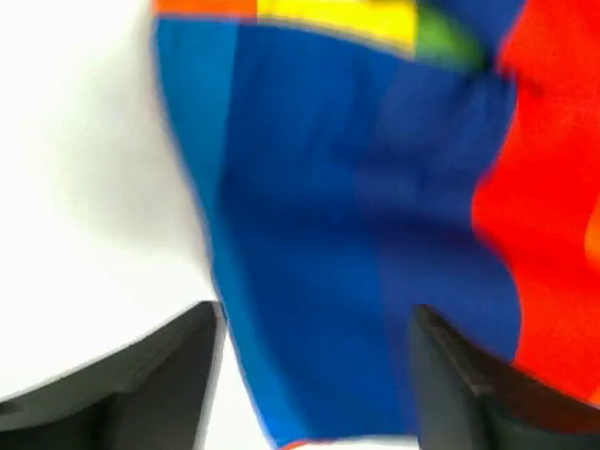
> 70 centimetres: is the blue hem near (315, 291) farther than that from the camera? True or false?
False.
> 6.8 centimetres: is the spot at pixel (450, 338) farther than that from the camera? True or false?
True.
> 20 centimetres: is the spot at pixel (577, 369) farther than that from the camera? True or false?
True.
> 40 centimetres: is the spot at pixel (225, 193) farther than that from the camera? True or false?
False.
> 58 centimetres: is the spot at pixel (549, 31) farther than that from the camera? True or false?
False.
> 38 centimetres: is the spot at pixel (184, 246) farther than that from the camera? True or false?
False.
